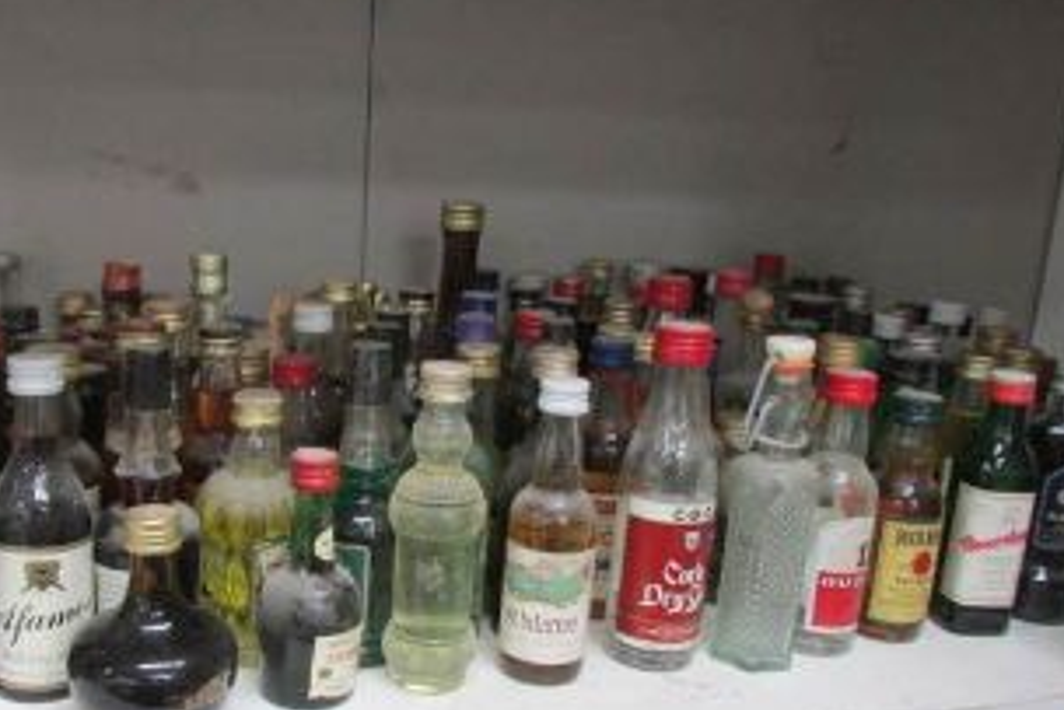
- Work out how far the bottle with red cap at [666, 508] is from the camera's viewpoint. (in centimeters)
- about 50.7 centimeters
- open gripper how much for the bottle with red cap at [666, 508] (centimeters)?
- about 3.3 centimeters
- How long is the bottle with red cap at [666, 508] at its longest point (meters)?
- about 0.116 meters
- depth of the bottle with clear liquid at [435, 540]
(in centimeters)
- about 50.7 centimeters
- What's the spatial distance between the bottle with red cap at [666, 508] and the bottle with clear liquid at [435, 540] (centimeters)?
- about 7.5 centimeters
